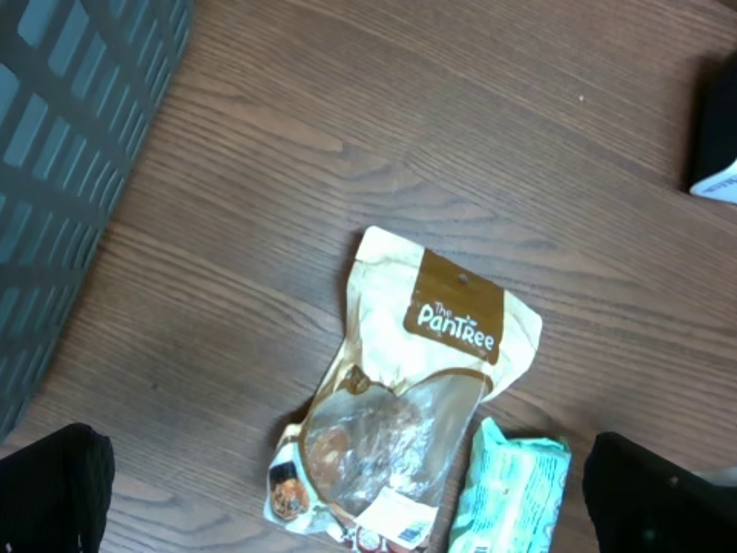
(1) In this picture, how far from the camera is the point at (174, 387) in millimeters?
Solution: 350
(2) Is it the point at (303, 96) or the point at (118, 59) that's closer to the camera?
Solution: point at (118, 59)
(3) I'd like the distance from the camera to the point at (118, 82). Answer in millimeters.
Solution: 246
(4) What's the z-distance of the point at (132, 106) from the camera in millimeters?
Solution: 281
